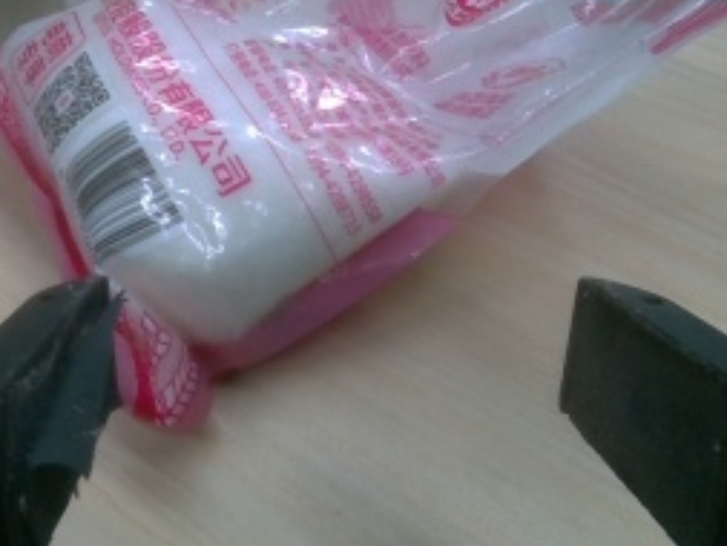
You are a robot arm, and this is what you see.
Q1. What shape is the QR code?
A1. The QR code is square, though it looks tilted here.

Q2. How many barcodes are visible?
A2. There is one barcode with black stripes.

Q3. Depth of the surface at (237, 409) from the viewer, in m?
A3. I'd estimate 0.153 m.

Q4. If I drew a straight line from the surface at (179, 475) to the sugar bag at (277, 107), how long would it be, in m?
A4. That's roughly 0.088 m.

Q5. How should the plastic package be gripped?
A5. Grip it gently but firmly around its filled part, so the thin plastic doesn't tear or slip.

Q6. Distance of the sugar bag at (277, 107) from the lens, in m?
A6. Approximately 0.139 m.

